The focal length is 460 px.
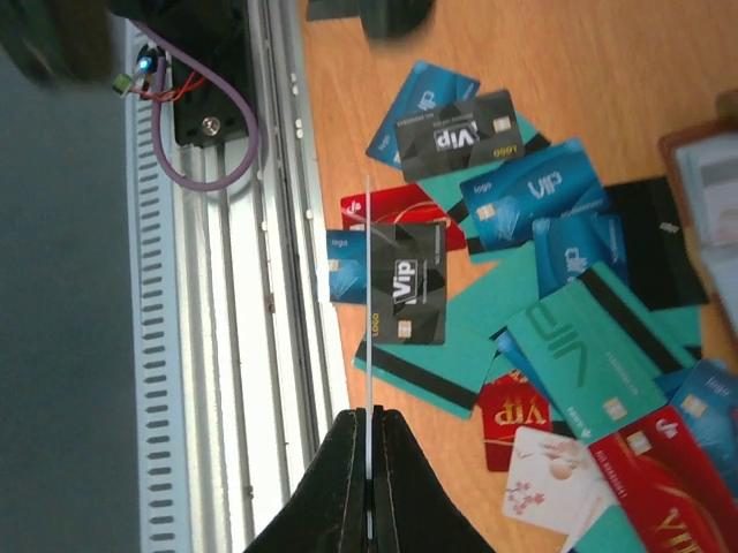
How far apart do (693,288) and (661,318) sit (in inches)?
1.04

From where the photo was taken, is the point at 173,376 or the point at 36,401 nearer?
the point at 173,376

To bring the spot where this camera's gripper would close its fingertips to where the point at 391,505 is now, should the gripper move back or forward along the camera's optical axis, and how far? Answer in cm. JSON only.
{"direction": "back", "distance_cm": 3.5}

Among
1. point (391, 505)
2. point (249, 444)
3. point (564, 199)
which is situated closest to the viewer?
point (391, 505)

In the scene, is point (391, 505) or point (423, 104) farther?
point (423, 104)

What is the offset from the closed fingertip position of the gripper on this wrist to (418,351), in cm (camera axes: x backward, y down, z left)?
(-20.6, 1.9, -3.4)

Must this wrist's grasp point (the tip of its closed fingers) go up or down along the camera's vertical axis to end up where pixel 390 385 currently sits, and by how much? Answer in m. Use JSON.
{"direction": "down", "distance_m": 0.041}

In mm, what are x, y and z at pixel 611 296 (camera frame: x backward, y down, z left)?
(-278, 14, -152)

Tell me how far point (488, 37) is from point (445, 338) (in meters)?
0.22

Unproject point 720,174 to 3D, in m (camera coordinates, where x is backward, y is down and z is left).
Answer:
(-0.261, -0.057, -0.206)

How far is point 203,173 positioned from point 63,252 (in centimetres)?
14.1

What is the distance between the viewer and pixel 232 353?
13.14 inches

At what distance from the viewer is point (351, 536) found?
5.6 centimetres

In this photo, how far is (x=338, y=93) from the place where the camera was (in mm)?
354

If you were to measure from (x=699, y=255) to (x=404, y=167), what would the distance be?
0.19 m

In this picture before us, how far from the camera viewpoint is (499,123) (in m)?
0.32

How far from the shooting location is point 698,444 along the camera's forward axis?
24.9cm

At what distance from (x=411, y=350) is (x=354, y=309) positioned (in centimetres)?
4.9

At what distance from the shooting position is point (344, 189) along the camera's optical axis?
0.34 metres

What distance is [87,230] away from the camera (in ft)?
1.25

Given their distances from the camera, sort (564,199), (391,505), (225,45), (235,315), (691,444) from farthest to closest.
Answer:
(225,45)
(235,315)
(564,199)
(691,444)
(391,505)

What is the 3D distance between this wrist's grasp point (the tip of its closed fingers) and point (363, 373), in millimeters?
217

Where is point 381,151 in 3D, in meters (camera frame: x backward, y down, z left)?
(-0.336, -0.090, -0.011)

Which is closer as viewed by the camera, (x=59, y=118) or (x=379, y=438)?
(x=379, y=438)

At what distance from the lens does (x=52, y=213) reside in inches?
15.46

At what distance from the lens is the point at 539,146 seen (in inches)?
12.15

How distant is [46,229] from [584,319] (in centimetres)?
43.3
